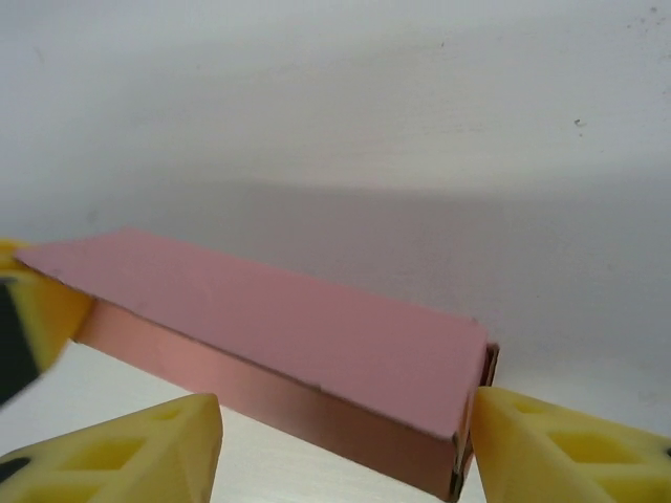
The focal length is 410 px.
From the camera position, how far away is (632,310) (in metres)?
0.180

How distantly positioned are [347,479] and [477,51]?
24.8 centimetres

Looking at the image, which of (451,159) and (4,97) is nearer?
(451,159)

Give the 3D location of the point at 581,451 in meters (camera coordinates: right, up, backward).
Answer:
(0.044, -0.036, -0.072)

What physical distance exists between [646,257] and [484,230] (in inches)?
2.80

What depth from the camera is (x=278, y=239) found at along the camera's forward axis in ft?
0.831

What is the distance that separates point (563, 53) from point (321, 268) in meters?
0.180

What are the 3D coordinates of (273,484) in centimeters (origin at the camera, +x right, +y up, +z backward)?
(-3.4, -12.3, -21.4)

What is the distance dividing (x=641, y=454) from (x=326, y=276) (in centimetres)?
18.1

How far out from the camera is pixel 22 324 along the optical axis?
0.121 meters

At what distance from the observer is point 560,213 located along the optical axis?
0.202 meters

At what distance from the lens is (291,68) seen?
11.34 inches

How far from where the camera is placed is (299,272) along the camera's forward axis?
0.242 metres

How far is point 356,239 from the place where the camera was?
0.235 metres

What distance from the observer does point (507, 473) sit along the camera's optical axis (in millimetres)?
75

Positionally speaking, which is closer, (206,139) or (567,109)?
(567,109)

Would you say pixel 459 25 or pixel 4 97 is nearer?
pixel 459 25

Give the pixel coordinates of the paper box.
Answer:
(274, 326)
